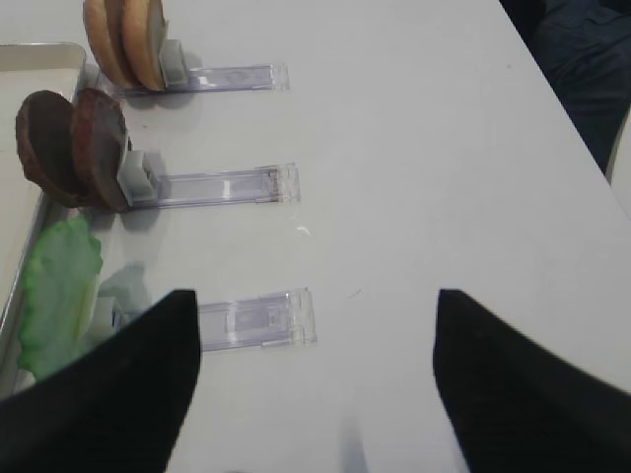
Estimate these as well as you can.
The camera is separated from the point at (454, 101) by 46.6 cm.
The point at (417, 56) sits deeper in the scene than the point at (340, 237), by 14.9 cm.
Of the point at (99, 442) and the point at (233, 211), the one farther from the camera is the point at (233, 211).
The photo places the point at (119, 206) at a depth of 33.9 cm.
